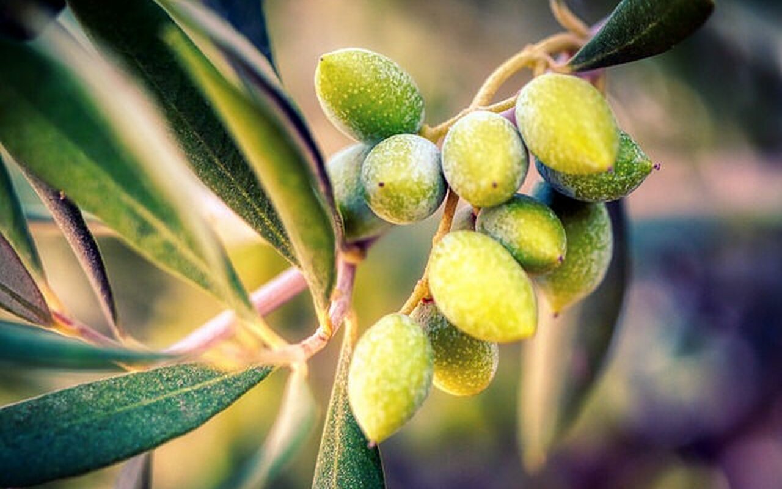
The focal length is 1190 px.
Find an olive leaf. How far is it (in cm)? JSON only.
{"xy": [274, 159], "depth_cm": 17.3}
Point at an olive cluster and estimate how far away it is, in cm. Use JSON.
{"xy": [478, 230], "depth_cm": 20.2}
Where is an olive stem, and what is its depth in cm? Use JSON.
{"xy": [438, 235], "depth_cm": 20.1}
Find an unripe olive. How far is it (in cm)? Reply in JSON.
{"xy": [578, 249], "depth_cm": 21.4}
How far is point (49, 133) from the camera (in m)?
0.176
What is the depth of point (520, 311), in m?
0.182
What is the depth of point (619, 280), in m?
0.277
